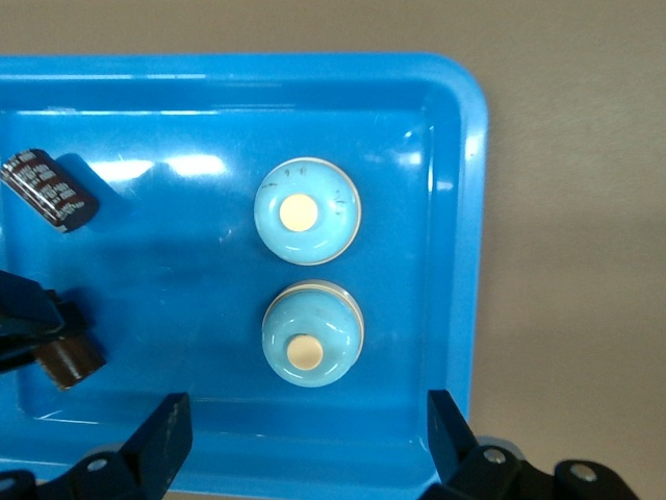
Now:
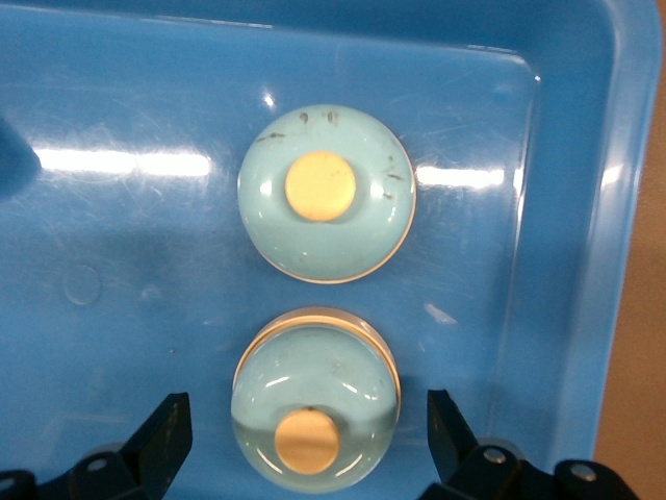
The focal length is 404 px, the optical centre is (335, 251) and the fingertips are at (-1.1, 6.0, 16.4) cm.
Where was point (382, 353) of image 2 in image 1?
[347, 303]
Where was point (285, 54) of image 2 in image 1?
[275, 125]
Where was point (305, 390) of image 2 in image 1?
[302, 326]
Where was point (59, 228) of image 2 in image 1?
[146, 241]
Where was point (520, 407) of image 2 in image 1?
[436, 341]
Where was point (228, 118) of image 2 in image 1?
[243, 168]
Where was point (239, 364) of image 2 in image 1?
[264, 317]
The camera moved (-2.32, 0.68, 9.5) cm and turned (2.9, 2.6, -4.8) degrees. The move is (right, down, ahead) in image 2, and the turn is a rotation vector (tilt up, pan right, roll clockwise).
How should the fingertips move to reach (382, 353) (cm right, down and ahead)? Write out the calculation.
Same point in image 1: (347, 303)
Lens distortion: small
Without the rotation = (347, 303) rotated by (-2.9, -2.6, 4.8) degrees = (323, 324)
Disparity in x = 323 − 382 = -59 px
Pixels from centre = 323 − 335 = -12 px
Depth = (focal length × move right − pixels from centre × move ahead) / disparity = (404 × (-2.32) − (-12) × 9.5) / (-59) = (-937.28 − (-114)) / (-59) = -823.28 / (-59) = 14.0 cm
Right of the camera = (x − centre x) × depth / focal length = (382 − 335) × 14.0 / 404 = 1.6 cm
Down from the camera = (y − centre y) × depth / focal length = (353 − 251) × 14.0 / 404 = 3.5 cm
Offset = (right, down, depth) − fingertips = (1.6, 3.5, 14.0) − (-1.1, 6.0, 16.4) = (2.7, -2.5, -2.4) cm
Between the fingers? no
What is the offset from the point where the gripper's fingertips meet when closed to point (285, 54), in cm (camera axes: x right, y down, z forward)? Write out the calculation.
Same point in image 1: (275, 125)
Lens distortion: small
Without the rotation = (275, 125) rotated by (-2.9, -2.6, 4.8) degrees = (267, 141)
Disparity in y = 141 − 54 = 87 px
Pixels from centre = 141 − 251 = -110 px
Depth = (focal length × move down − pixels from centre × move ahead) / disparity = (404 × 0.68 − (-110) × 9.5) / 87 = (274.72 − (-1045)) / 87 = 1319.72 / 87 = 15.2 cm
Right of the camera = (x − centre x) × depth / focal length = (285 − 335) × 15.2 / 404 = -1.9 cm
Down from the camera = (y − centre y) × depth / focal length = (54 − 251) × 15.2 / 404 = -7.4 cm
Offset = (right, down, depth) − fingertips = (-1.9, -7.4, 15.2) − (-1.1, 6.0, 16.4) = (-0.8, -13.4, -1.2) cm
Between the fingers? no
